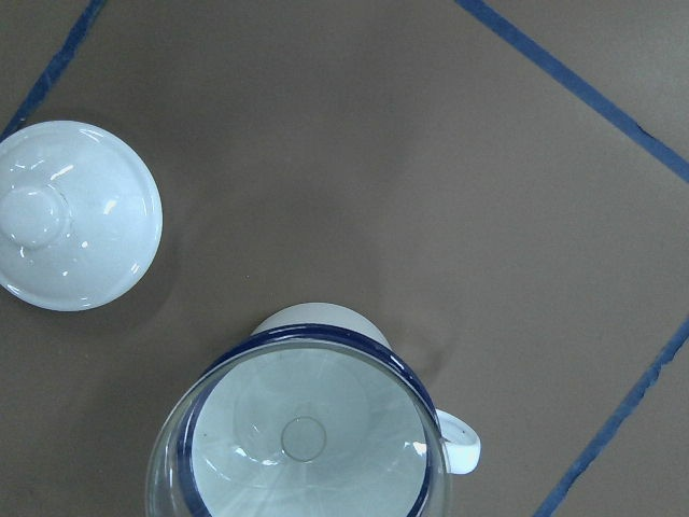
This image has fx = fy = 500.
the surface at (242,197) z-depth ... 0.294 m
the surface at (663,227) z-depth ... 0.300 m
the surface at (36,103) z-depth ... 0.289 m
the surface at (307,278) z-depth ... 0.297 m
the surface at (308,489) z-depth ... 0.239 m
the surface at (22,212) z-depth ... 0.261 m
